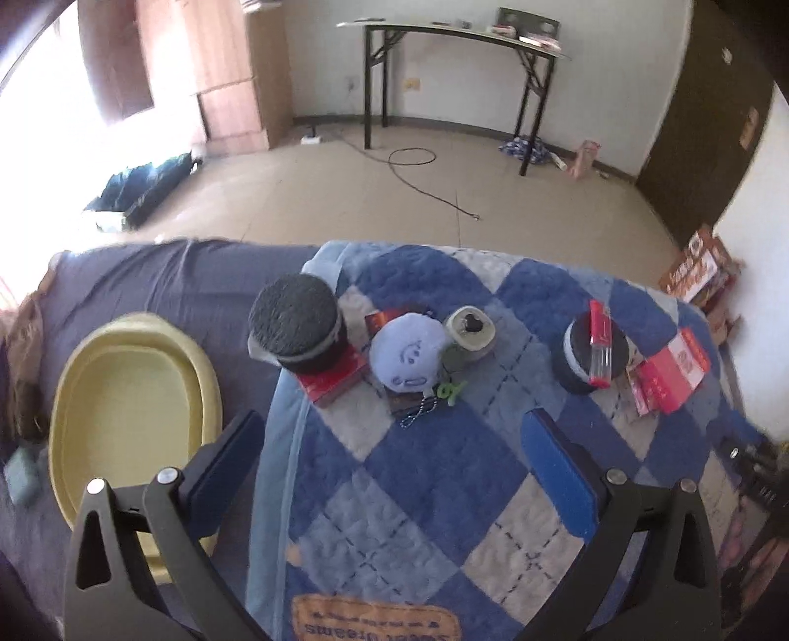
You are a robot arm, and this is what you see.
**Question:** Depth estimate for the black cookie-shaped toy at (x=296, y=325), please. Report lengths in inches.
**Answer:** About 8.1 in.

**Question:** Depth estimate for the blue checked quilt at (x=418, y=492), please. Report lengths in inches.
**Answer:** About 8.3 in.

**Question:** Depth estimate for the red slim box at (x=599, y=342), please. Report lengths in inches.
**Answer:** About 8.4 in.

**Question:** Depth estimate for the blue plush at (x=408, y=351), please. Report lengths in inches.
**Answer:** About 8.3 in.

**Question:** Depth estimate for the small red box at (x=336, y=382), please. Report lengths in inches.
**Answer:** About 9.3 in.

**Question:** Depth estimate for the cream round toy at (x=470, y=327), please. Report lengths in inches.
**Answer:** About 9.7 in.

